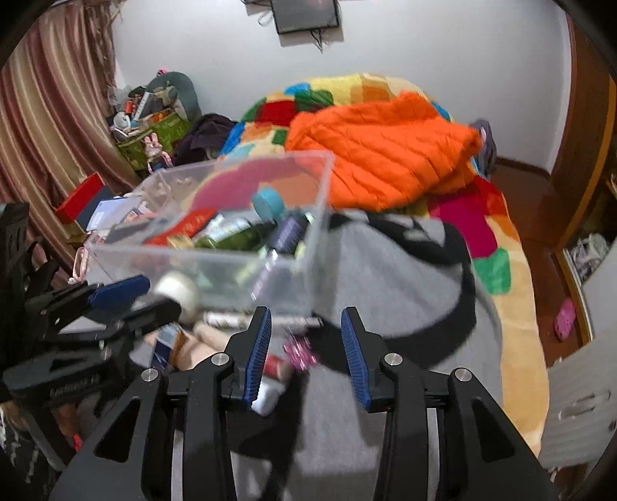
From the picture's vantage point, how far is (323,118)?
52.0 centimetres

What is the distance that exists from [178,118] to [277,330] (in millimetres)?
1888

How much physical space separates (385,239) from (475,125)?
5.426ft

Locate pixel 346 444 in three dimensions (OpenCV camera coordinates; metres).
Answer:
(0.028, 0.122, 0.116)

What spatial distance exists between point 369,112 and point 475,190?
0.322 metres

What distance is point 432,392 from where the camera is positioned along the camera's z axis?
6.2cm

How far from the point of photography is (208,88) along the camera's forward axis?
140.7 cm

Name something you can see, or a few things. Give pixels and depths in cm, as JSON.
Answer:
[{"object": "pink sparkly trinket", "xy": [299, 353], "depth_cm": 16.1}]

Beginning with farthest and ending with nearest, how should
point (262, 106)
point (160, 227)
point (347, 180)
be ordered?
1. point (262, 106)
2. point (347, 180)
3. point (160, 227)

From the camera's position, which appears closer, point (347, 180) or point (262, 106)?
point (347, 180)

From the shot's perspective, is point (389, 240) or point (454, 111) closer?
point (389, 240)

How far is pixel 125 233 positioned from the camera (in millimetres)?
244

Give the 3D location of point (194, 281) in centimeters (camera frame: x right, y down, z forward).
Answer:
(-8.8, 2.0, 17.9)

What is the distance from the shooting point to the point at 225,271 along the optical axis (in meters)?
0.157

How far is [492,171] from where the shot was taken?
131.6 centimetres

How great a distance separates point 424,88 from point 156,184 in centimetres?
172.5

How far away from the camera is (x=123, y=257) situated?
18.0cm

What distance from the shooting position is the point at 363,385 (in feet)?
0.236
